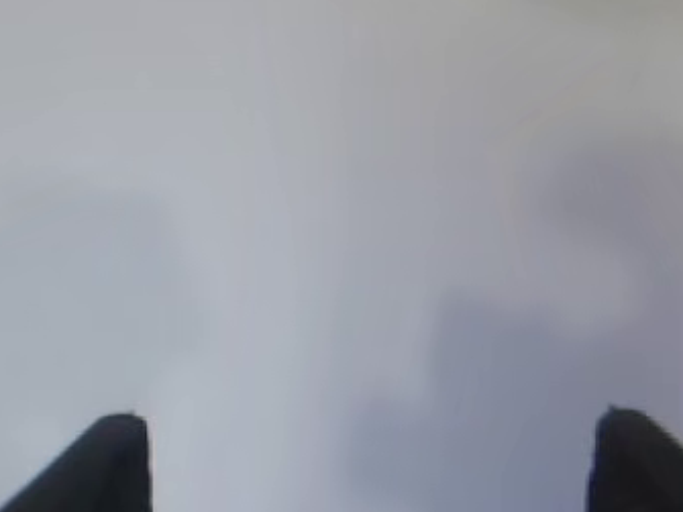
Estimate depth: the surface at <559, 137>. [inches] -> 12.0 inches
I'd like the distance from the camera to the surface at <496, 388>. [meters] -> 0.280 meters
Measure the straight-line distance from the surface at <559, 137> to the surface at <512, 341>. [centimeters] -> 6.6 centimeters
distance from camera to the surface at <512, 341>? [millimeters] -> 284 millimeters
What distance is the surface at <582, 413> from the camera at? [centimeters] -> 28.0 centimeters
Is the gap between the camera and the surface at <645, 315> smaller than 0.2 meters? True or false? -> false
